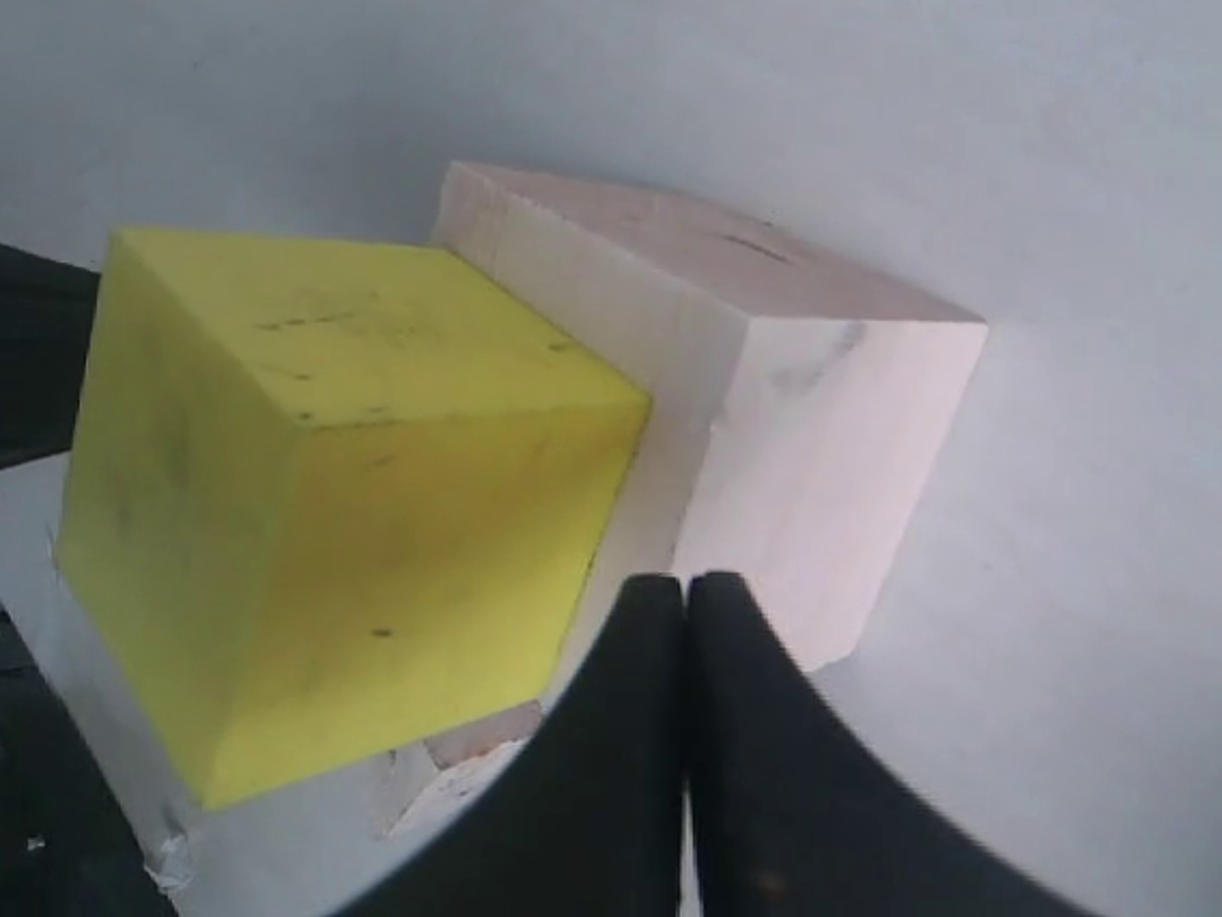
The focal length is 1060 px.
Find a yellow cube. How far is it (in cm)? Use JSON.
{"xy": [347, 470], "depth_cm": 12.8}
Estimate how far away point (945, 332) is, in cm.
20.1
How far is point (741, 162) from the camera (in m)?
0.256
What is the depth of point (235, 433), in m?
0.132
